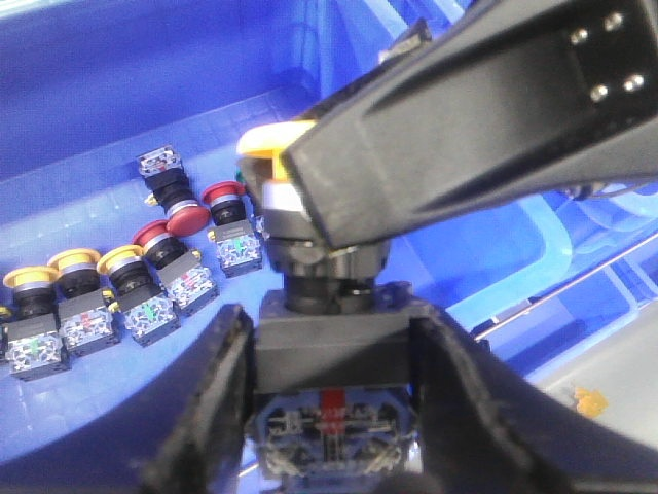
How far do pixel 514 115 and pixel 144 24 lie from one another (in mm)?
366

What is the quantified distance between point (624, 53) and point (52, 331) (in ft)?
1.29

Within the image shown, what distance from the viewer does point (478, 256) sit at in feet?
1.20

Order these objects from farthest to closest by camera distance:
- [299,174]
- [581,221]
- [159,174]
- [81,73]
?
[159,174]
[81,73]
[581,221]
[299,174]

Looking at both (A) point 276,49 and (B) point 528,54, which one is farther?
(A) point 276,49

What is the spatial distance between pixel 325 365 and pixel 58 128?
0.41 metres

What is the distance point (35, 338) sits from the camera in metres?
0.37

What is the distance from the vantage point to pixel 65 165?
46.5cm

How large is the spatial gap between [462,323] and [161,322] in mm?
233

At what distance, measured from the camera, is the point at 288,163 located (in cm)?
9.2

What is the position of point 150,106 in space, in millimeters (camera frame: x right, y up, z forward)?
(-163, 107, 462)

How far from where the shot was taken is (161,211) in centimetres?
45.6

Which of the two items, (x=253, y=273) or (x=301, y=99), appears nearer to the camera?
(x=253, y=273)

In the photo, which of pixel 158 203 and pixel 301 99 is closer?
pixel 158 203

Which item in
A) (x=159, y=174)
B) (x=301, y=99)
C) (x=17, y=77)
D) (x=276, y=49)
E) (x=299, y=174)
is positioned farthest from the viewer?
(x=301, y=99)

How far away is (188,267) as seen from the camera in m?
0.41

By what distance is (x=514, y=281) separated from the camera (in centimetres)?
27.9

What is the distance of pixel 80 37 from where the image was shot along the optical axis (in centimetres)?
37.1

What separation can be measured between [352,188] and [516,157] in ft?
0.11

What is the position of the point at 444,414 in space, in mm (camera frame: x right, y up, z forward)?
(20, -33, 88)

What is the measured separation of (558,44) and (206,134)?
0.43 metres

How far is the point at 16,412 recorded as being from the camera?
37.1 centimetres

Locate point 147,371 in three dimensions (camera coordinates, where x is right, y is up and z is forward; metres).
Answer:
(-0.141, -0.114, 0.393)
